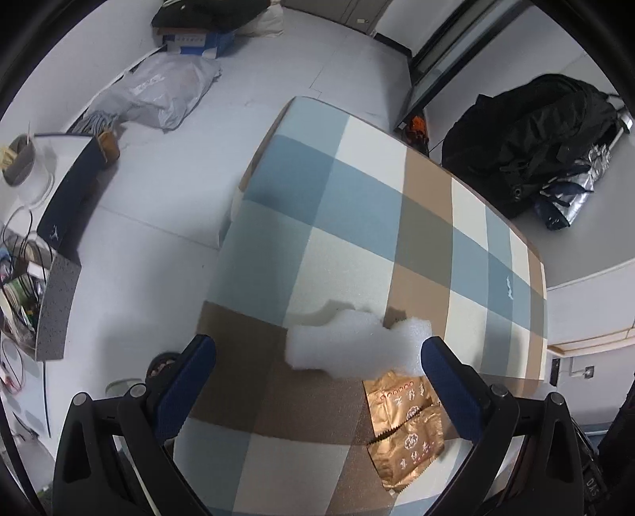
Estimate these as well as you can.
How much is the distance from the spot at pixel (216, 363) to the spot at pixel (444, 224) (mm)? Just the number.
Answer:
208
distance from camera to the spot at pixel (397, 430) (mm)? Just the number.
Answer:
132
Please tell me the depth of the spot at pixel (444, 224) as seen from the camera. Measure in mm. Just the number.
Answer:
197
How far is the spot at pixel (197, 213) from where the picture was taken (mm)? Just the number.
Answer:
543
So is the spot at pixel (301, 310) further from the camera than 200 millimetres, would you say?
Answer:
No
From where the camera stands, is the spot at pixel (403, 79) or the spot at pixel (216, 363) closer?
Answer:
spot at pixel (216, 363)
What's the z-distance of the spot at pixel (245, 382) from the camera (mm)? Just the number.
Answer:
115
